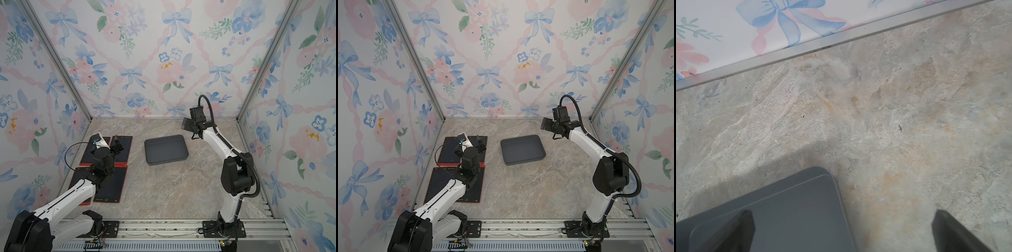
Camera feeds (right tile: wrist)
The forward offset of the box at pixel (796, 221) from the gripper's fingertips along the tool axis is 4.2 inches.
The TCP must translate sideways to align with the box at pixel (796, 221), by 2.6 inches to the left.
